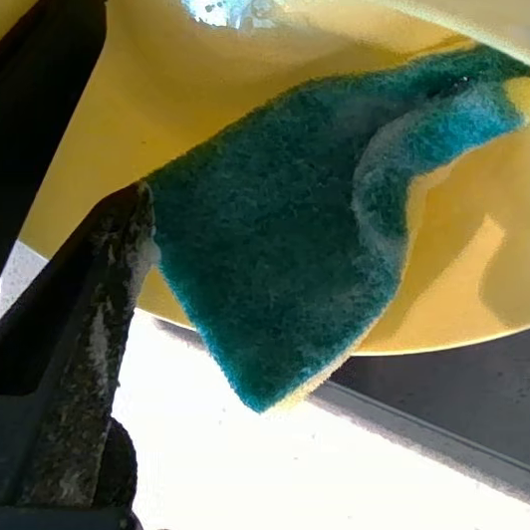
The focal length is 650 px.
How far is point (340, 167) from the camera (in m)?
0.121
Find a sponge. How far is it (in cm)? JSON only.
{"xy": [280, 200], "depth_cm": 12.8}
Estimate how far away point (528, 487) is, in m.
0.221
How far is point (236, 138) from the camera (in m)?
0.122
